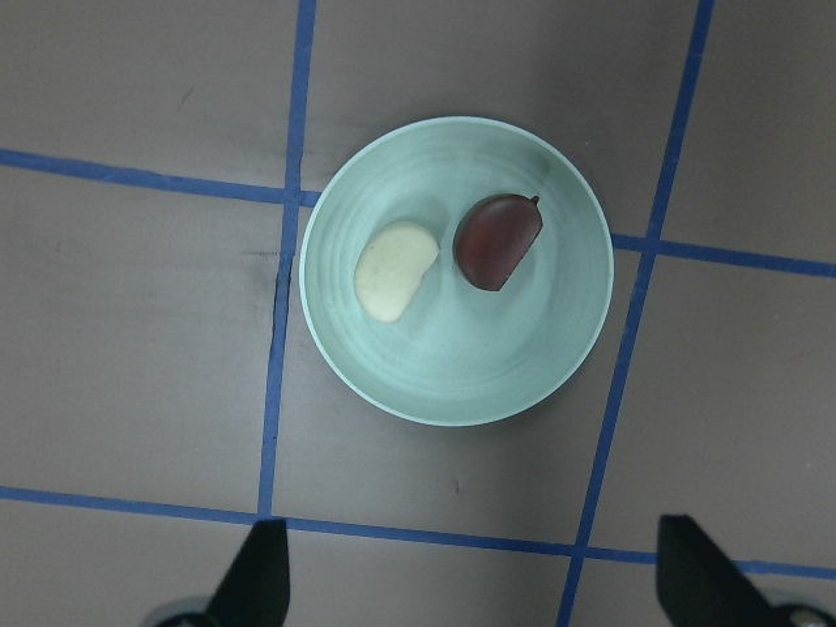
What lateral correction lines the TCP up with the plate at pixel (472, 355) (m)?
right by 0.02 m
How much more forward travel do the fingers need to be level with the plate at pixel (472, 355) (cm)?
~26 cm
